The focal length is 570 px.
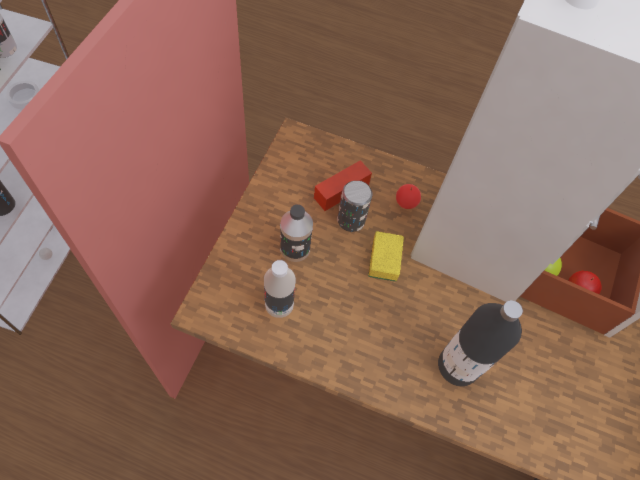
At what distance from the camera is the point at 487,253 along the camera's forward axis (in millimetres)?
1150

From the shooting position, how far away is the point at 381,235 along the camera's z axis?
128.0cm

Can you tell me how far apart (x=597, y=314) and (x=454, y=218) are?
1.236ft

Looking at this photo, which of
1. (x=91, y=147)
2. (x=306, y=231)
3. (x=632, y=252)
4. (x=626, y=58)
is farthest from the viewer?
(x=632, y=252)

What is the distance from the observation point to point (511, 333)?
37.08 inches

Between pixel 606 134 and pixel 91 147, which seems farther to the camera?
pixel 91 147

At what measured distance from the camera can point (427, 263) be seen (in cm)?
128.6

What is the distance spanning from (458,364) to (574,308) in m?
0.31

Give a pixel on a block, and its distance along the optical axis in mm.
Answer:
[334,184], 1323 mm

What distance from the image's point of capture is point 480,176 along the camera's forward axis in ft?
3.22

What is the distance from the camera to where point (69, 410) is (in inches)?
73.99

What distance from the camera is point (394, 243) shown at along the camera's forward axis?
1272 millimetres

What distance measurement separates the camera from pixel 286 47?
108.86 inches

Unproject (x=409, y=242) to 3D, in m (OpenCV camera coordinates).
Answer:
(0.208, 0.006, 1.321)

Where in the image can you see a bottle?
[296, 234]

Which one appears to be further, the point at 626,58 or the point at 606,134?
the point at 606,134

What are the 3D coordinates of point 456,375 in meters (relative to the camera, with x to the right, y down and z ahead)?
(0.269, 0.267, 1.119)

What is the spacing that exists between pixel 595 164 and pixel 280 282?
57.4 cm

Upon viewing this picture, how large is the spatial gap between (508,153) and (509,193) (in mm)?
96
